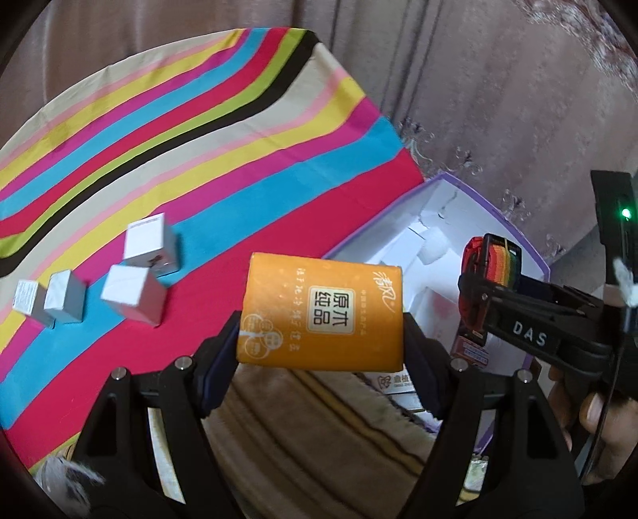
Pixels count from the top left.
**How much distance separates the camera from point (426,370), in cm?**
7.2

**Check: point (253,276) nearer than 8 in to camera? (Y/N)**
Y

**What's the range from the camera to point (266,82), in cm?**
38.8

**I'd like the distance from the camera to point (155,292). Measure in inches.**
6.4

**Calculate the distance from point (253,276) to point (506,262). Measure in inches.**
7.4

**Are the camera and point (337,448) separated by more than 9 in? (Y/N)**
N

